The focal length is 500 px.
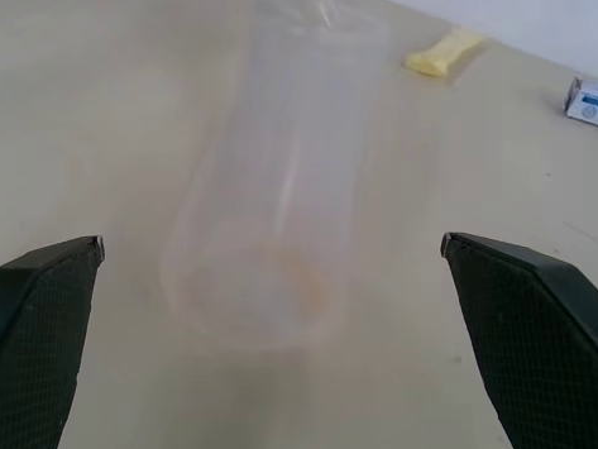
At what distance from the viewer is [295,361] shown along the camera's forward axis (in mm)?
210

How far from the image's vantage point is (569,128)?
55.0 centimetres

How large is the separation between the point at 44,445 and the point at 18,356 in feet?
0.053

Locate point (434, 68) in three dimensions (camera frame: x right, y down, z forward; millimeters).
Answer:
(154, -178, 584)

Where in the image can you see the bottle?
[259, 209]

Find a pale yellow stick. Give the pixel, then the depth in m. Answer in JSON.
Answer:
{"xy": [443, 56], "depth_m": 0.622}

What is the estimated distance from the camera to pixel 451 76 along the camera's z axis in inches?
23.73

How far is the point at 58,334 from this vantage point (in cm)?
7.3

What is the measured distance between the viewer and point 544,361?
73 millimetres

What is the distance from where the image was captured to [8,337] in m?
0.059

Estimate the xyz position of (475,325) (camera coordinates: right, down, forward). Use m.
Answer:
(0.032, 0.018, 0.093)

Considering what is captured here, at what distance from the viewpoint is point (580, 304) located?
0.071m

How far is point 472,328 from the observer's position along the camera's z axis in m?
0.095
